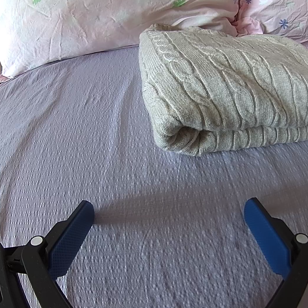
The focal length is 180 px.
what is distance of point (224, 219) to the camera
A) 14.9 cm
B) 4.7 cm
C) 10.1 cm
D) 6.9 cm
C
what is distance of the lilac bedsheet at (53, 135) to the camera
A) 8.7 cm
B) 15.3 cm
B
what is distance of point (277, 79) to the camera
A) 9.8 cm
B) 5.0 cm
A
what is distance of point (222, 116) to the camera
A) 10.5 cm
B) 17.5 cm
A
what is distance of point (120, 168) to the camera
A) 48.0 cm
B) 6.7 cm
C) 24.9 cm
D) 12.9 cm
D
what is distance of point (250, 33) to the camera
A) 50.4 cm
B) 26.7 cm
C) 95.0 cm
B
